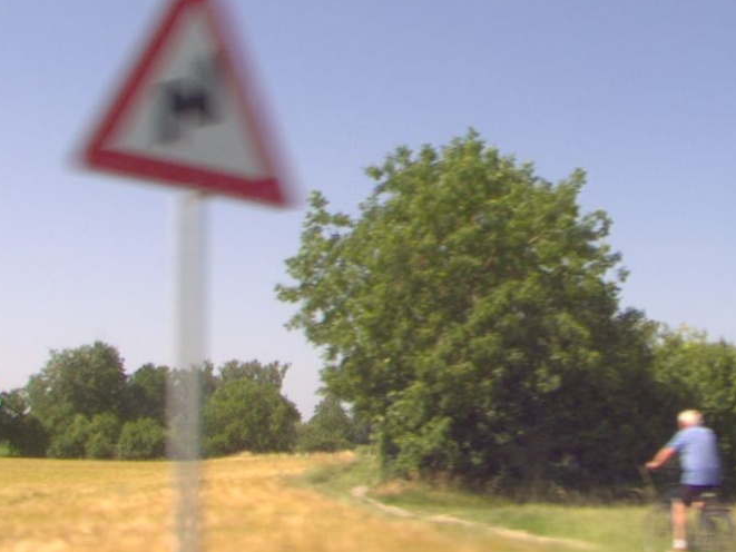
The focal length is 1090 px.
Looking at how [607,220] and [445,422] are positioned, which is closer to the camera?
[445,422]

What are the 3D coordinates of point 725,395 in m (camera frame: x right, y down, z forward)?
(11.37, 3.59, 33.79)

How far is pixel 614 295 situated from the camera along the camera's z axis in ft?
107

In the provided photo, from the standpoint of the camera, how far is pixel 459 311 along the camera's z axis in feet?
105

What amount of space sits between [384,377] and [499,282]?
420 centimetres

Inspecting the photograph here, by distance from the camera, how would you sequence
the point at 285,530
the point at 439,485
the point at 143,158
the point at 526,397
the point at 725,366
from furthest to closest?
1. the point at 725,366
2. the point at 526,397
3. the point at 439,485
4. the point at 285,530
5. the point at 143,158

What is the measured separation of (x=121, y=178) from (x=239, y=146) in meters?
0.46

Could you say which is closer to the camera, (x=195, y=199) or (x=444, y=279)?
(x=195, y=199)

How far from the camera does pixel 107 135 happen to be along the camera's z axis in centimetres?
330

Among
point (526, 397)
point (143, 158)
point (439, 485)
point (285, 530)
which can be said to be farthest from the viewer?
point (526, 397)

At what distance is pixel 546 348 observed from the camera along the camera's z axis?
1258 inches

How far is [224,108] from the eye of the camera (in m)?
3.65

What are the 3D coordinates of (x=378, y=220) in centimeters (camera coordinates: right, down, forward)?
(37, -158, 3383)

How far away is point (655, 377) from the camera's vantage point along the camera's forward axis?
120 feet

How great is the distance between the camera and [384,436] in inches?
1242

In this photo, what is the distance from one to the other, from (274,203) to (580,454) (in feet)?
97.0

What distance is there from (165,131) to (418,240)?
28.7 metres

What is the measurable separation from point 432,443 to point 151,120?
2628 centimetres

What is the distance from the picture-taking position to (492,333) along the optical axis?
33.8 meters

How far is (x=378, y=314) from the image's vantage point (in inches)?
1250

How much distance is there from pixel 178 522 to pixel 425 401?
16.5 m

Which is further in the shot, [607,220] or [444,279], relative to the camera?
[607,220]

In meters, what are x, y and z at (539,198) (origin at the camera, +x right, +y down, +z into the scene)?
(5.10, -2.17, 32.52)
